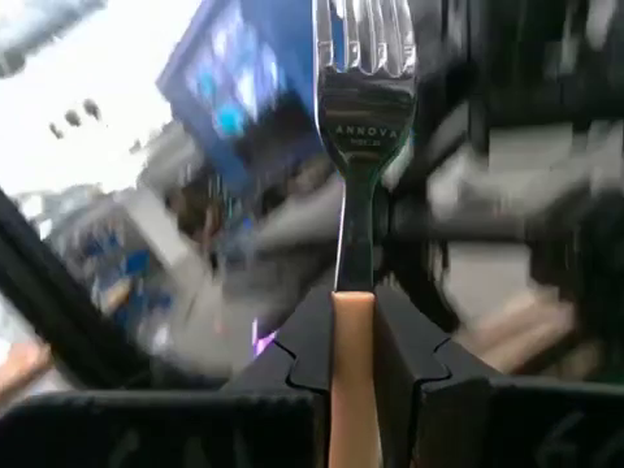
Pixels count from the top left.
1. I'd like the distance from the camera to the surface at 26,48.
9.1 feet
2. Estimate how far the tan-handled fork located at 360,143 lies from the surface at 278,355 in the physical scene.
0.2 feet
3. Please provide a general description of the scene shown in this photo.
A dark gripper holds a metal fork upright by its tan handle, with the tines pointing towards the top of the view. The background is heavily blurred and tilted, showing a bright area on the left, a blue shape with a lit, screen-like area, and various dark and grey shapes.
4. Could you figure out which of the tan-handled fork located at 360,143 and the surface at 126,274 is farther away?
the surface at 126,274
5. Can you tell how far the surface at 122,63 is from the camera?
10.2 feet
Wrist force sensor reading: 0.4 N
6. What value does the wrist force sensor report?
The wrist force sensor reports 0.4 N.
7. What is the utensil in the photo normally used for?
It is normally used for picking up food and eating it.
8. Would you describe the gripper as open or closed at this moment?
Closed around an object
